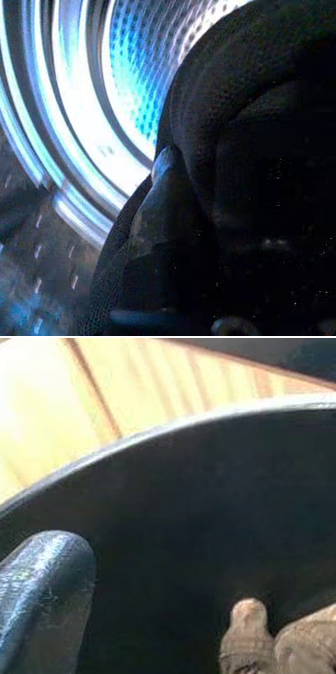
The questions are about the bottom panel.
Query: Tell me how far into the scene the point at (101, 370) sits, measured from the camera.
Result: 108.3 cm
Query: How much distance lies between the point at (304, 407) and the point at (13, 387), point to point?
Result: 94.6 cm
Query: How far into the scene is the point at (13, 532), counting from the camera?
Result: 26.9 cm
